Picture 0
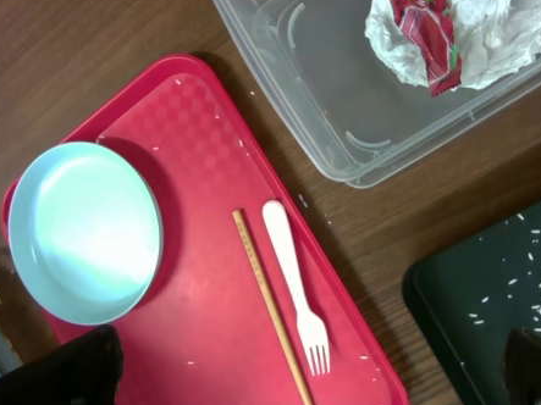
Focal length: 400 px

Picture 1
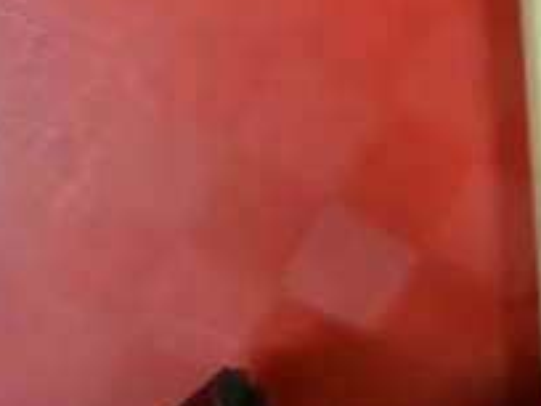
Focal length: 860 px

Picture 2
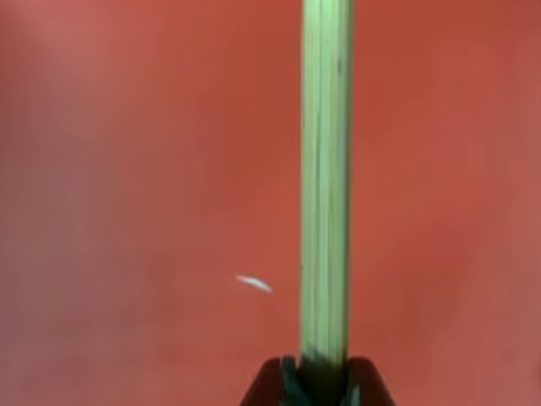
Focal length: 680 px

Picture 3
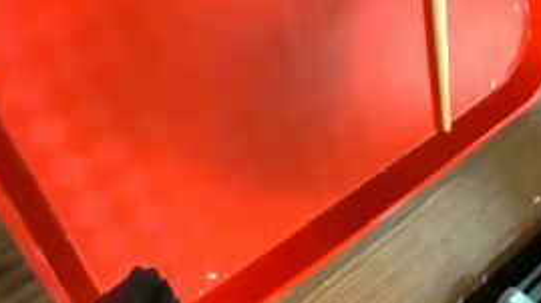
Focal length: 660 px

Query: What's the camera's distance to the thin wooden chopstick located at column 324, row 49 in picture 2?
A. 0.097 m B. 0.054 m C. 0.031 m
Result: A.
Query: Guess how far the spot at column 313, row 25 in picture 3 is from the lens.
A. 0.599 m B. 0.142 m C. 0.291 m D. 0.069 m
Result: C.
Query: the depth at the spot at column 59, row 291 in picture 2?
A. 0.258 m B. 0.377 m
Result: A.
